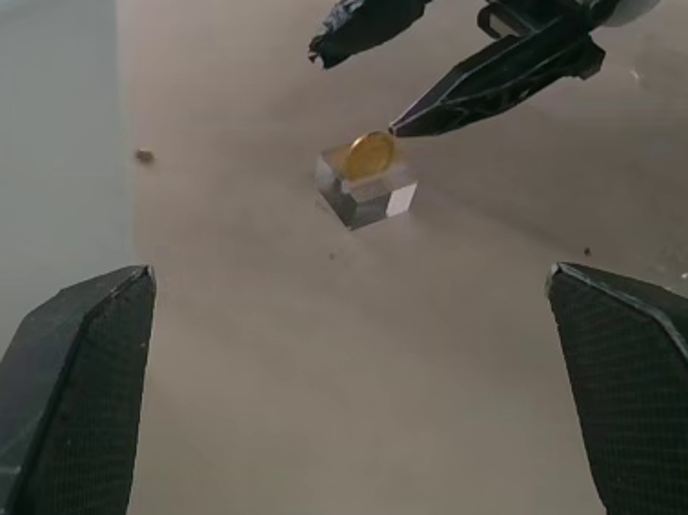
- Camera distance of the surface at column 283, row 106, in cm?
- 33.4 cm
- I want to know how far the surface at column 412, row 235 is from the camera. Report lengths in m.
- 0.298 m
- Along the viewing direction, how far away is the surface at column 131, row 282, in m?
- 0.092 m
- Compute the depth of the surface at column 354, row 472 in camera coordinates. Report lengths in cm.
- 22.9 cm
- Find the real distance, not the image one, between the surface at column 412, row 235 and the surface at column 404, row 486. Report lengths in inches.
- 4.2 in
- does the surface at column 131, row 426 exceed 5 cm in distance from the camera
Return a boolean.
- true
